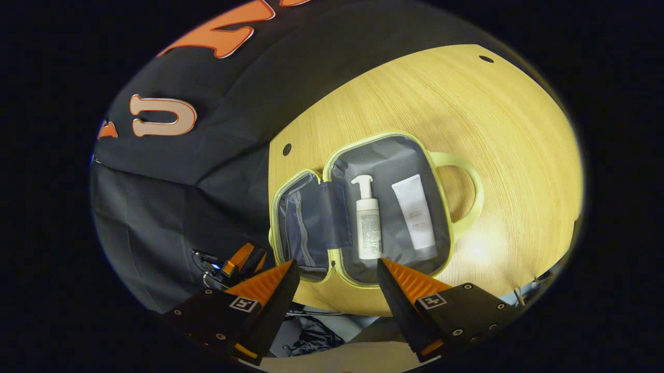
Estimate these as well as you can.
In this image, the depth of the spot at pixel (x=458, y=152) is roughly 25.6 centimetres.
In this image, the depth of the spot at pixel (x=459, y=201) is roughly 24.5 centimetres.
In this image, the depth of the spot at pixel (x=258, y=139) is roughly 63.0 centimetres.
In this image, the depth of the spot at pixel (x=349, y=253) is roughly 33.2 centimetres.
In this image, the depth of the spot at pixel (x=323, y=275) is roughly 34.6 centimetres.
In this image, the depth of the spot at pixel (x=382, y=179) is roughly 34.8 centimetres.
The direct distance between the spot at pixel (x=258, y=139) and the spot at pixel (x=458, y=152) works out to 70.2 centimetres.
